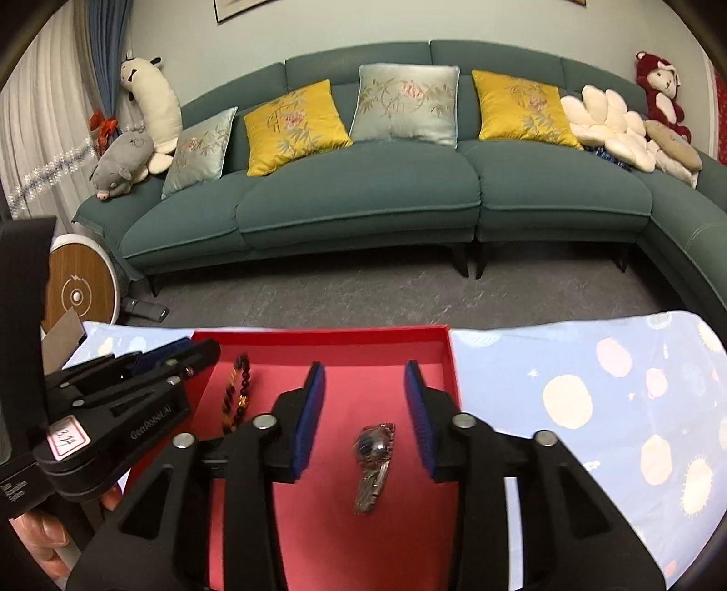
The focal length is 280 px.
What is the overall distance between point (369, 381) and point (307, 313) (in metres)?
0.683

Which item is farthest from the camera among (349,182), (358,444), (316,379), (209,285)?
(209,285)

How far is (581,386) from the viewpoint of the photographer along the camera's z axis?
0.592 ft

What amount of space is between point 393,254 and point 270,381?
0.876 metres

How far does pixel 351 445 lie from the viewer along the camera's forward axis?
19.0cm

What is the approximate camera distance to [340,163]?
0.798 meters

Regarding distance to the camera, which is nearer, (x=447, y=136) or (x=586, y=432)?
(x=586, y=432)

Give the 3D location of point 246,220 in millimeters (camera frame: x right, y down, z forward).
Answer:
(-348, -222, 759)

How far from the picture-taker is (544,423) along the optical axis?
169 millimetres

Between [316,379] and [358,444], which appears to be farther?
[358,444]

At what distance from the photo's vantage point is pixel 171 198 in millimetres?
984

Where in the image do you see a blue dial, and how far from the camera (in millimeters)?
[373,459], 172 millimeters

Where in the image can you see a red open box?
[446, 358]

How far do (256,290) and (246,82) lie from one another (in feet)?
3.581

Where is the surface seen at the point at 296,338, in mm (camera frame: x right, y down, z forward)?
(-56, 36, 228)

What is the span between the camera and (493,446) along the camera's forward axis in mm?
59

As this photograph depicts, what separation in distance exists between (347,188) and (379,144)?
33.7cm

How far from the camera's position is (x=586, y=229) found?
2.045 ft

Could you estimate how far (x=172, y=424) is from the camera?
89 mm
